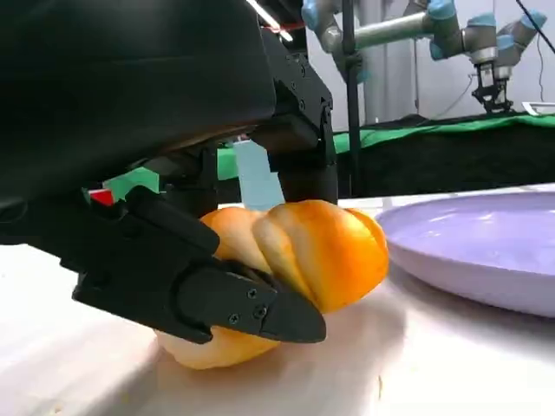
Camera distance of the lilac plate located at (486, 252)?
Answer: About 215 mm
